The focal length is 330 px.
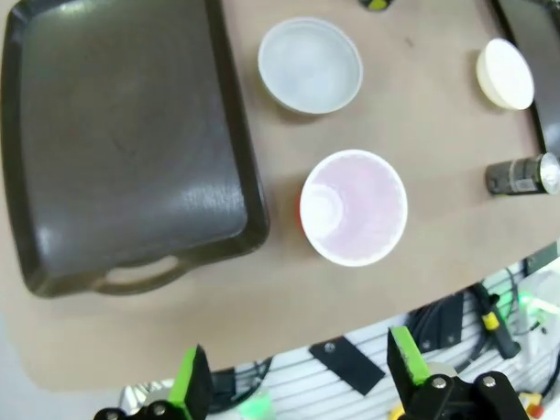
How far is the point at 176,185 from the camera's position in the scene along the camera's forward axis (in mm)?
342

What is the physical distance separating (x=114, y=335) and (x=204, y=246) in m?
0.152

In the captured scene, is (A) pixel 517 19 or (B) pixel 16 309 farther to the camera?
(A) pixel 517 19

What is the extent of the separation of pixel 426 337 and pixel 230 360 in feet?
1.286

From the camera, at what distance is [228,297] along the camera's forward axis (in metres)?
0.355

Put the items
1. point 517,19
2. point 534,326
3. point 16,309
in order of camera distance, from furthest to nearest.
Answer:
point 534,326, point 517,19, point 16,309

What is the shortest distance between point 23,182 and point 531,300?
968 mm

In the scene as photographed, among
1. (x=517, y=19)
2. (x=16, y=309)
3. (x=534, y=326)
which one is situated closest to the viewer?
(x=16, y=309)

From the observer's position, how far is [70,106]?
0.315m

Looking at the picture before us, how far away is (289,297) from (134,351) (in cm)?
19.2

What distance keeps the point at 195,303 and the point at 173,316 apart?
0.030 m

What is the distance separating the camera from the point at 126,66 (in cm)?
32.9

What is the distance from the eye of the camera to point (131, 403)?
445 mm

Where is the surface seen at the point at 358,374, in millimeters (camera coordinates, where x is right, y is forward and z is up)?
(138, 524, -289)

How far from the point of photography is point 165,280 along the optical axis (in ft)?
1.029

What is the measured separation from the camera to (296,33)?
35.2 cm

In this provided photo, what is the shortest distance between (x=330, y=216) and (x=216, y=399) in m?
0.334

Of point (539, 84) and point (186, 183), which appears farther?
point (539, 84)

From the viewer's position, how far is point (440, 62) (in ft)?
1.355

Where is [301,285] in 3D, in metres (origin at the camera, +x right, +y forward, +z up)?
(0.025, 0.371, -0.086)

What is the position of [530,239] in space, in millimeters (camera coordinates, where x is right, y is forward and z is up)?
(421, 447, -49)

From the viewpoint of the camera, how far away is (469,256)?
0.418 meters

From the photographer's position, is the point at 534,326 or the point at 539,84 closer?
the point at 539,84
